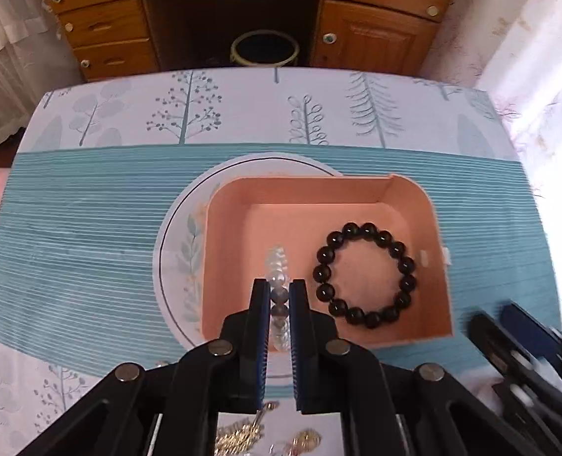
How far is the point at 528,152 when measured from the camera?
39.3cm

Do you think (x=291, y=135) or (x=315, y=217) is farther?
(x=291, y=135)

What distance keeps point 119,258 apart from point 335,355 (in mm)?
231

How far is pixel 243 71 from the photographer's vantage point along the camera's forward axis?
331 mm

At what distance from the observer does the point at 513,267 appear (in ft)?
0.84

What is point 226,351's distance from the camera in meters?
0.08

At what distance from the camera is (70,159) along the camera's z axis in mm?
277

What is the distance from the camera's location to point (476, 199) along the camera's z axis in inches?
11.17

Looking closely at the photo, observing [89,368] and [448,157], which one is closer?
[89,368]

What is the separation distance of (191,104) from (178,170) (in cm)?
8.8

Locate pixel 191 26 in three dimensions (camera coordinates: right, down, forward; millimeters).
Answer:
(-331, -728, 897)

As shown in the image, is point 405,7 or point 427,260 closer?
point 427,260

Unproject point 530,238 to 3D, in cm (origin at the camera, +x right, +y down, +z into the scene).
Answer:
(29.4, 1.9, 27.0)

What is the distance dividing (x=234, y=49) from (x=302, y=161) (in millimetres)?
912

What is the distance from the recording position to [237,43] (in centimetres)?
97.8

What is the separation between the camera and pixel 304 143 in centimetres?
29.6

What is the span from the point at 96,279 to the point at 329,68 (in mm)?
862
